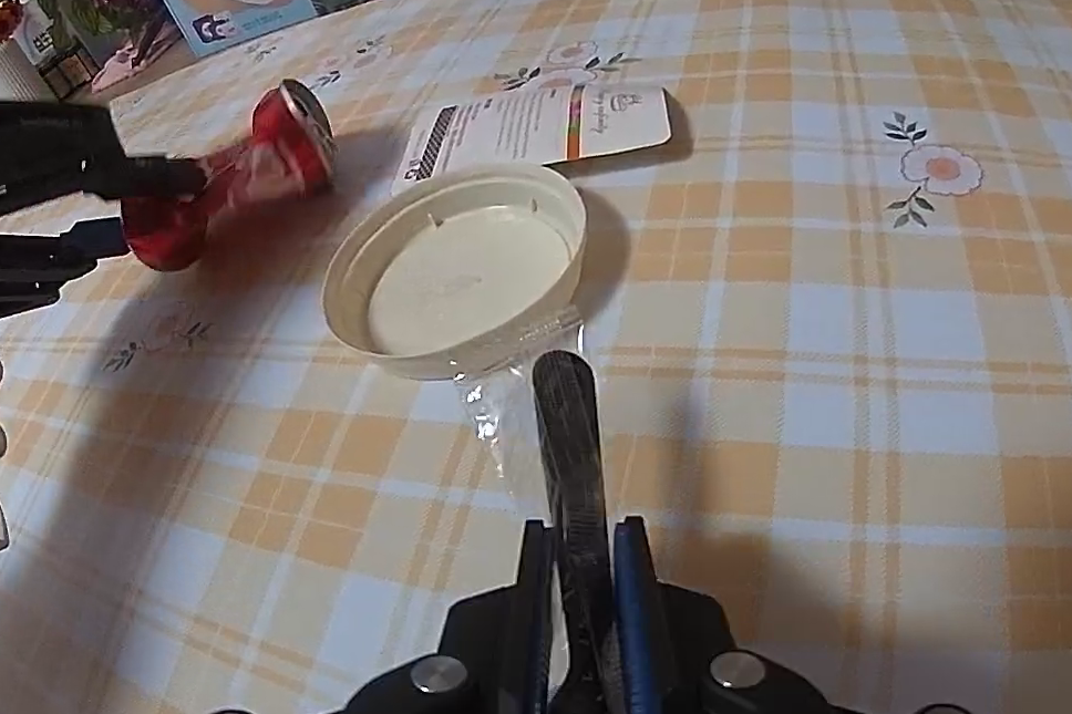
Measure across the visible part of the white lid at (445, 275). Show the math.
True span ≈ 9.3 cm
Opposite edges: (345, 344), (574, 187)
Apparent span = √((574 - 345)² + (344 - 187)²) = 278 px
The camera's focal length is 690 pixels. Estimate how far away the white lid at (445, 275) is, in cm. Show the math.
Depth = focal length × true span / apparent span = 690 × 9.3 / 278 = 23.1 cm
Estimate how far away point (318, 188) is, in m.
0.30
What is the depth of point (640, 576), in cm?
9.7
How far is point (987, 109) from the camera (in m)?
0.23
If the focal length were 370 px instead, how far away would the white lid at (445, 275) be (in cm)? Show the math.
Depth = focal length × true span / apparent span = 370 × 9.3 / 278 = 12.4 cm
